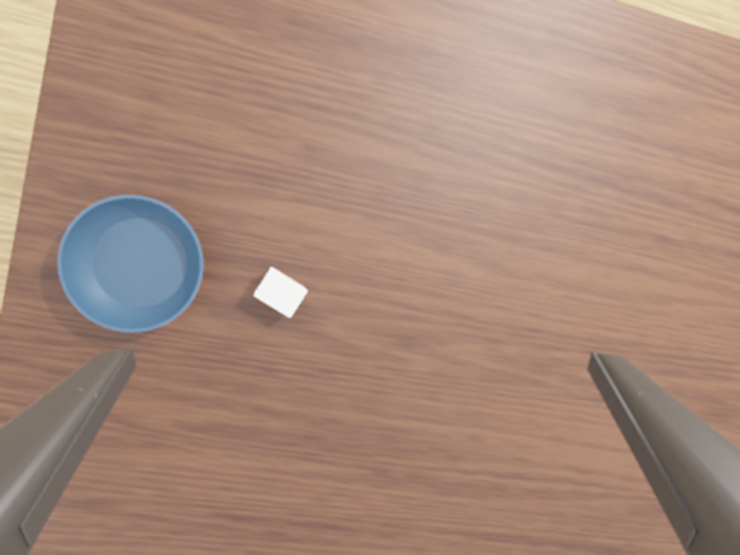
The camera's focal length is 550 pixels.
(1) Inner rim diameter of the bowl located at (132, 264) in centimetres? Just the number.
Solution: 9
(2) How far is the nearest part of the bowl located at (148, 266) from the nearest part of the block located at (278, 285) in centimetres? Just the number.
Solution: 4
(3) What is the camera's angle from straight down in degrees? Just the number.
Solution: 11
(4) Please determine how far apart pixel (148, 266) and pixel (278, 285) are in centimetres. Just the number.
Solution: 10
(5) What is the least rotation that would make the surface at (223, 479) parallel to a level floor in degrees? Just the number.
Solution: 0
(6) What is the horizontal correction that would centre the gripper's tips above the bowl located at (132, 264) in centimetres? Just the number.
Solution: 11
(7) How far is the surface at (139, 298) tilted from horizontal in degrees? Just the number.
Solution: 0
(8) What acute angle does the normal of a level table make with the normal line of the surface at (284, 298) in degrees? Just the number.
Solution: 0
